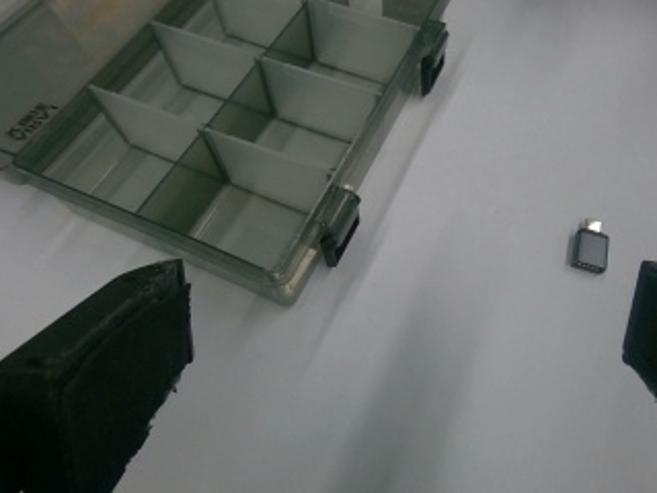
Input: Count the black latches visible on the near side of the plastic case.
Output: There are two black latches.
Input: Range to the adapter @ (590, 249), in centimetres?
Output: 19.8
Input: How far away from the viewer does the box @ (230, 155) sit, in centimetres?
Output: 20.7
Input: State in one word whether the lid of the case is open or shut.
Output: Open
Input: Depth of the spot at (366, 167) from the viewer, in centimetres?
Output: 22.1
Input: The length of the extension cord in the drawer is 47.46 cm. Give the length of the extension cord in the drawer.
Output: 47.46 cm
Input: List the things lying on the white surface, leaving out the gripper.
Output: Divided plastic case, small USB adapter
